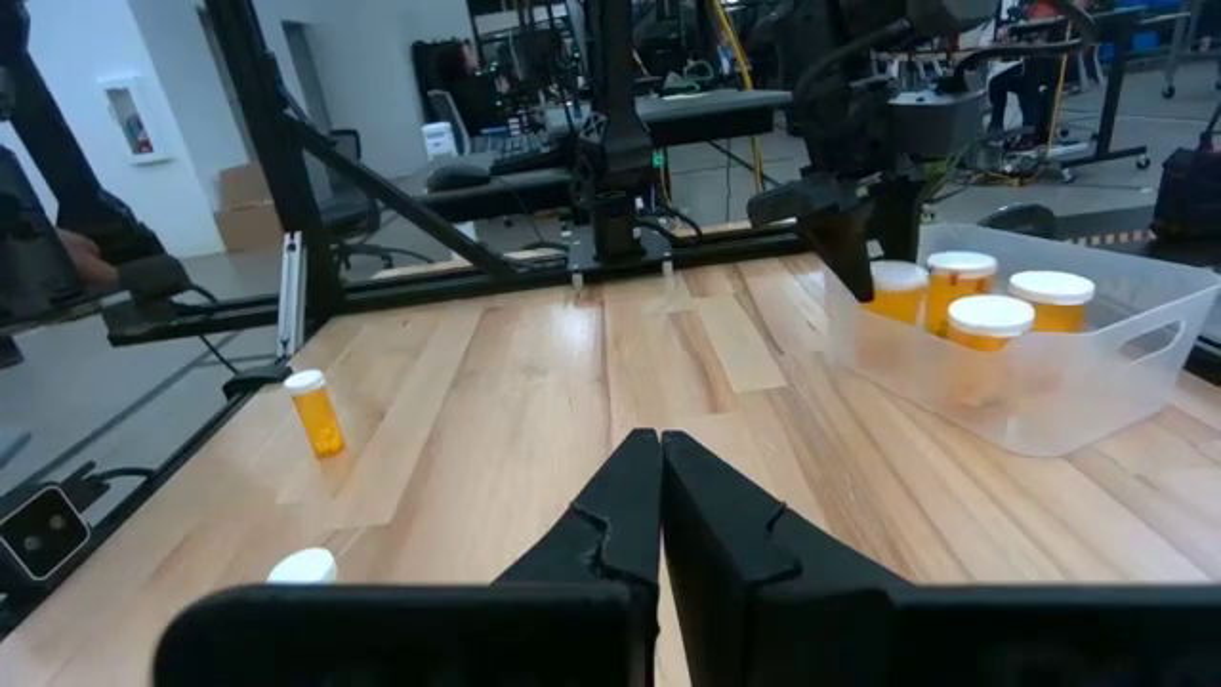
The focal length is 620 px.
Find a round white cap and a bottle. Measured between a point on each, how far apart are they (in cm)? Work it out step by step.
Round white cap: pixel (315, 563), depth ≈ 26.4 cm
Bottle: pixel (308, 382), depth ≈ 43.7 cm
Gap across the image ≈ 10.9 cm
Depth gap = 43.7 - 26.4 = 17.3 cm
Total distance = sqrt(gap across the image^2 + depth gap^2) = sqrt(10.9^2 + 17.3^2) = 20.4 cm
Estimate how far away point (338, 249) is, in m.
0.747
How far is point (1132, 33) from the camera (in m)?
3.233
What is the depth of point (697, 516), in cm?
7.8
